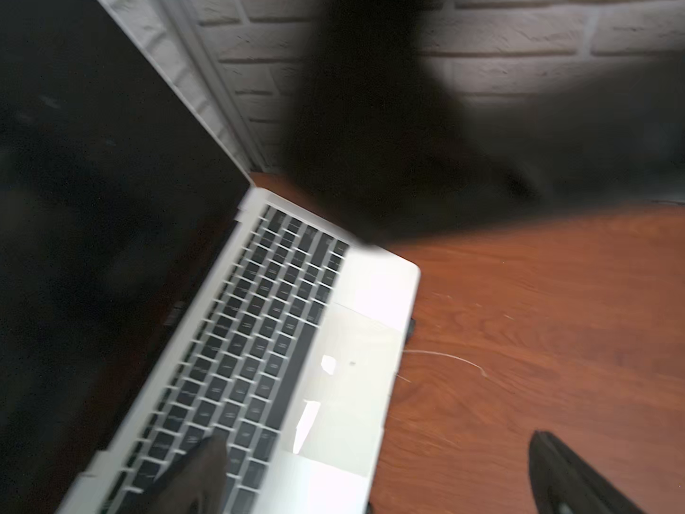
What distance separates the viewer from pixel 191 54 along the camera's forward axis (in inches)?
18.69

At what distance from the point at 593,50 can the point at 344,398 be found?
437mm

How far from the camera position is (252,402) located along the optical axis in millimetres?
288

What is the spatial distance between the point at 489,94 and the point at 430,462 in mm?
416

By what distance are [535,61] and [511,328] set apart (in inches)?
11.54

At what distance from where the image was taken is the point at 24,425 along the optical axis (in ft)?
0.711

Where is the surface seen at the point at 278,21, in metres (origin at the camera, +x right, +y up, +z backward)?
(-0.082, 0.291, -0.441)

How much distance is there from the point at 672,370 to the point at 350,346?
13.01 inches

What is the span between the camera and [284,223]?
361 mm

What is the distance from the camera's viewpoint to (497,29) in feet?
1.129

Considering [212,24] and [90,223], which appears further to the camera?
[212,24]

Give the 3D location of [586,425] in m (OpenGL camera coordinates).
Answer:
(0.237, -0.153, -0.280)

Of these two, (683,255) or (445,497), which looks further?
(683,255)

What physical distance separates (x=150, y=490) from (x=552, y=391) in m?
0.353

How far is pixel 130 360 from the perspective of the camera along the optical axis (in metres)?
0.266

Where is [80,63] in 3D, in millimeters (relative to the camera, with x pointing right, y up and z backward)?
(-169, 118, -234)

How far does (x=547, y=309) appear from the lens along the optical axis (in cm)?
34.6

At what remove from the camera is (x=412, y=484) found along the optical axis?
294 millimetres

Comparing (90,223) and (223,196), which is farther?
(223,196)

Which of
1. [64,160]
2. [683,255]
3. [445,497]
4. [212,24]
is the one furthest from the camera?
[212,24]

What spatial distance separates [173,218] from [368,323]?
20.3 centimetres

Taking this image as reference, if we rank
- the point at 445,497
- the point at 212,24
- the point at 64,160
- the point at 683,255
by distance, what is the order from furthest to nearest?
1. the point at 212,24
2. the point at 683,255
3. the point at 445,497
4. the point at 64,160

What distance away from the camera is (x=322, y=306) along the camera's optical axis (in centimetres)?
33.7
